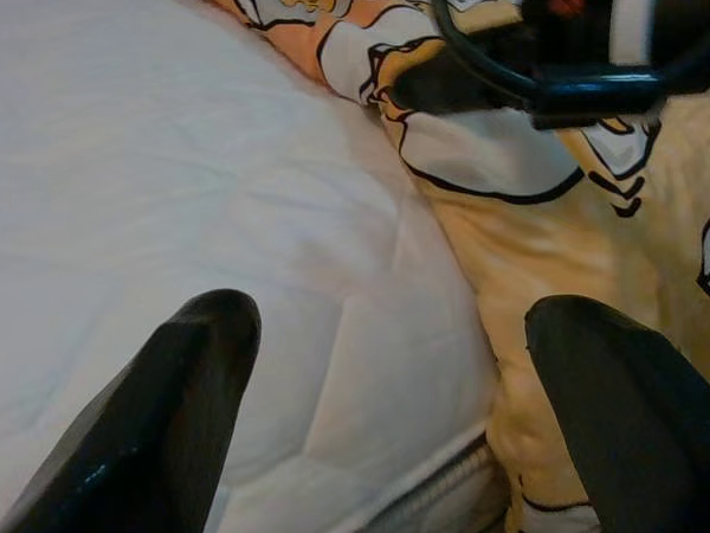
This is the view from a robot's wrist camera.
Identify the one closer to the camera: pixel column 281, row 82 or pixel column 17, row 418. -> Pixel column 17, row 418.
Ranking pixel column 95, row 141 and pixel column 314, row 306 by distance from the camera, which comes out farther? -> Pixel column 95, row 141.
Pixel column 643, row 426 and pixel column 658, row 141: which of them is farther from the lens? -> Pixel column 658, row 141.
